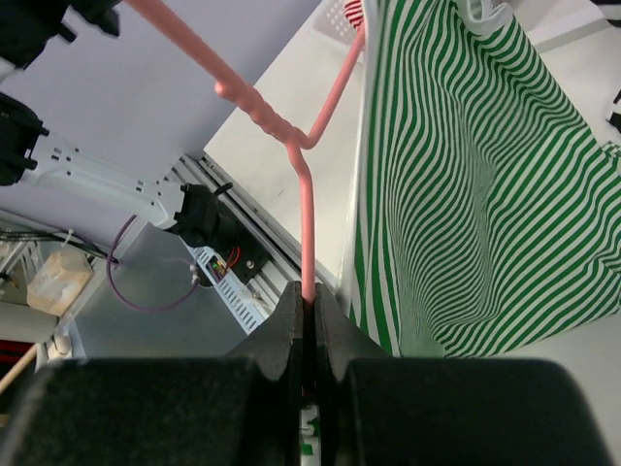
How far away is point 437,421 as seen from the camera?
3.0 centimetres

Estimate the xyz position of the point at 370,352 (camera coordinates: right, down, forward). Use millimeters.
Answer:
(12, 24, 79)

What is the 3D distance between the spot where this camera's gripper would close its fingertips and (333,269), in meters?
0.435

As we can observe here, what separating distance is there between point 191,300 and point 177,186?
0.239 m

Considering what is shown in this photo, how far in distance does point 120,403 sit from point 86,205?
0.916 m

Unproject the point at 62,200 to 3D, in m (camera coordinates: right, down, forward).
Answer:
(-0.519, -0.076, 0.775)

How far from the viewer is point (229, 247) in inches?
26.78

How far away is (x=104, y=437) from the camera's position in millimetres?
30

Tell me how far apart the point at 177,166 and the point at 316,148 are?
15.02 inches

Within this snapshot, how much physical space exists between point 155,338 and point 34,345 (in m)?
0.436

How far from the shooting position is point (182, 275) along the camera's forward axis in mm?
750

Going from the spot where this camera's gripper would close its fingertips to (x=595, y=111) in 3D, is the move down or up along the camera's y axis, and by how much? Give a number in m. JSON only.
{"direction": "up", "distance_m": 0.177}

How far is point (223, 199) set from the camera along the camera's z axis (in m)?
0.753

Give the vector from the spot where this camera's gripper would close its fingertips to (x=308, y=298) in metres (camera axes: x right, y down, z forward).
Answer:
(0.000, 0.000, -0.029)

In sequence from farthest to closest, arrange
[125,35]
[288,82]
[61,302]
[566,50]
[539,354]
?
[61,302], [288,82], [125,35], [566,50], [539,354]

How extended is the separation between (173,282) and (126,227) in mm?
216

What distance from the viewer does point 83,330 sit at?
0.855 meters

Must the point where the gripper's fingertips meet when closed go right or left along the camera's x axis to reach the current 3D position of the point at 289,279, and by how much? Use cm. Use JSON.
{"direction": "left", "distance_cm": 3.8}

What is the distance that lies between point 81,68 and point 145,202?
33.9 cm

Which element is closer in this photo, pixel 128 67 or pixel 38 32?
pixel 38 32

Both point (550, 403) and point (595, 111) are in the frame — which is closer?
point (550, 403)

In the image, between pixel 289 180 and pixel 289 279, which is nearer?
pixel 289 279

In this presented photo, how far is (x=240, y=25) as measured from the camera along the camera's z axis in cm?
80.6

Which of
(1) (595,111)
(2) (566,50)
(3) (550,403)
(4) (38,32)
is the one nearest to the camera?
(3) (550,403)

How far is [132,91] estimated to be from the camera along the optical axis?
0.749 m

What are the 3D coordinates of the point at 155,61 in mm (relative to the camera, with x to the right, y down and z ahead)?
(-313, -346, 743)

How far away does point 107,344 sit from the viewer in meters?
0.795
